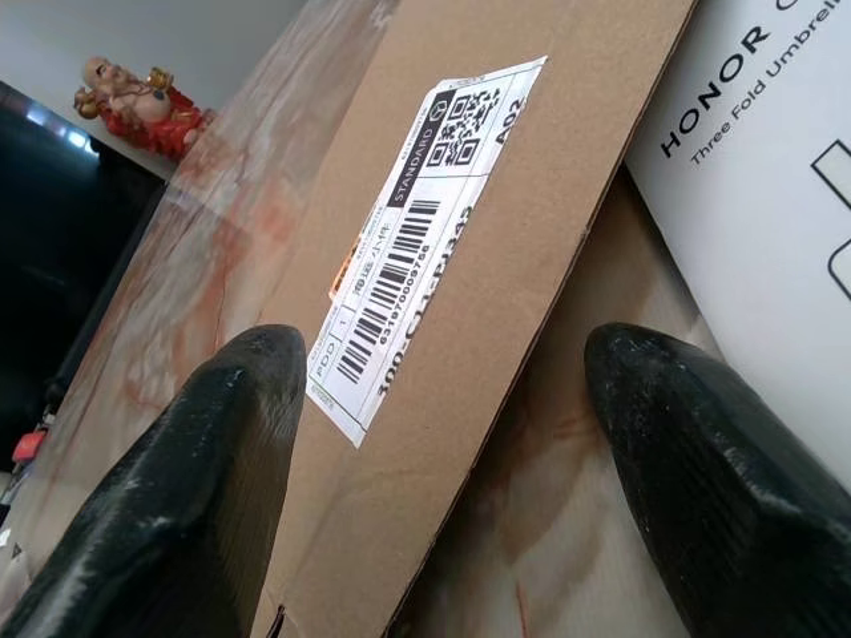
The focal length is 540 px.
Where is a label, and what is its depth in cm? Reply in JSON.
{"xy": [411, 239], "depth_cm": 15.2}
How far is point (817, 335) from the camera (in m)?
0.075
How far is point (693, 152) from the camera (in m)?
0.101
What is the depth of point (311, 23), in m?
0.505
